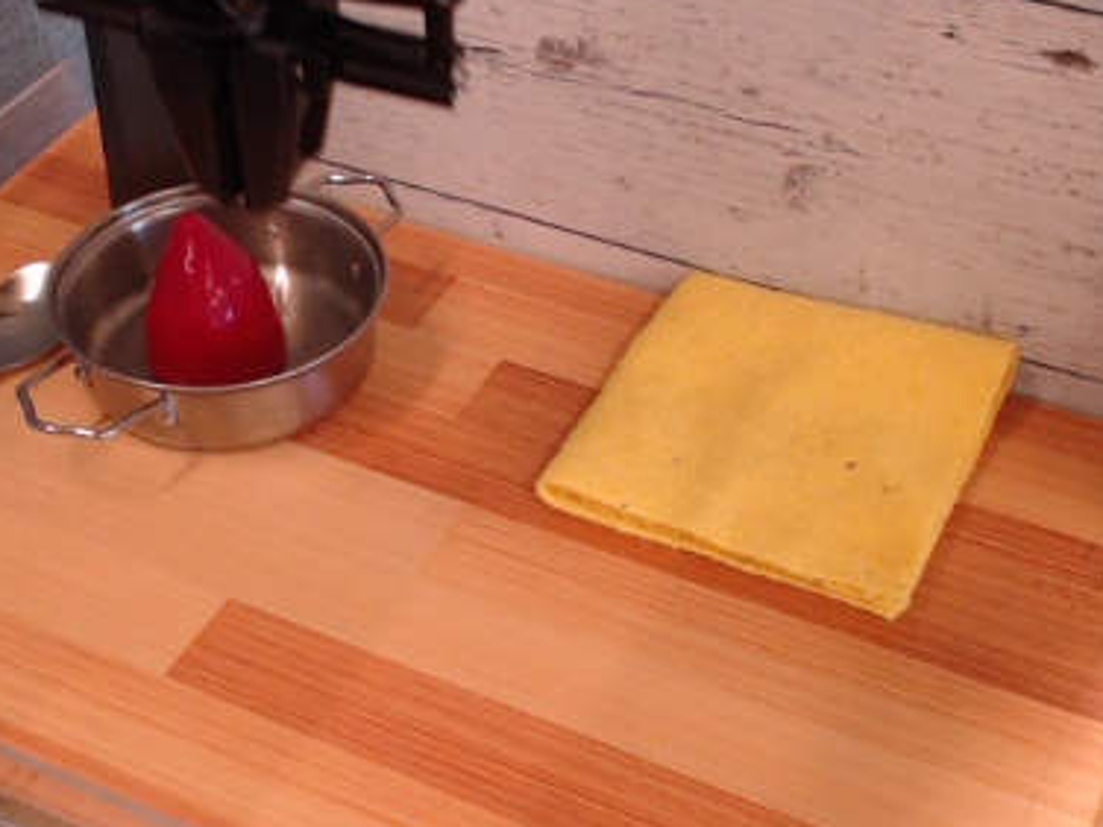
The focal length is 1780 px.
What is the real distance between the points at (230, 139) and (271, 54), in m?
0.045
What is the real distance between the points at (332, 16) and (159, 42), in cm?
3.9
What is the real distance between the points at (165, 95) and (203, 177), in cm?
2.5
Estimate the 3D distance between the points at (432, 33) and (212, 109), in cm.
6.1
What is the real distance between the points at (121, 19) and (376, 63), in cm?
6.3
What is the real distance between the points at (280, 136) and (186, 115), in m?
0.023
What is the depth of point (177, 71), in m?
0.398
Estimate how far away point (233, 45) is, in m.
0.399
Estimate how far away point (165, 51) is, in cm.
39.4
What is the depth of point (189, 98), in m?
0.403
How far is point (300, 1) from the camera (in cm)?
38.6
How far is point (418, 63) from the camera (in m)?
0.385
